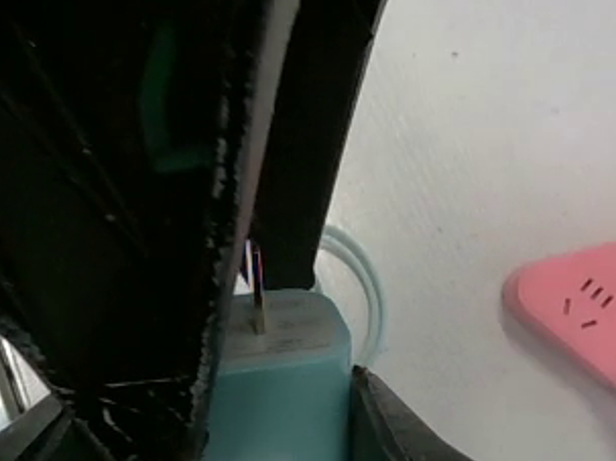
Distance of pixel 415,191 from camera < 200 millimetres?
no
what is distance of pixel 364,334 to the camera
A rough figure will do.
around 42 centimetres
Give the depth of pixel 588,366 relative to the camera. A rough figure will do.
around 40 centimetres
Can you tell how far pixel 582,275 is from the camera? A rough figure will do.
around 40 centimetres
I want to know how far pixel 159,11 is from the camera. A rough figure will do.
around 8 centimetres
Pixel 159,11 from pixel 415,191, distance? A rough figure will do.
around 36 centimetres
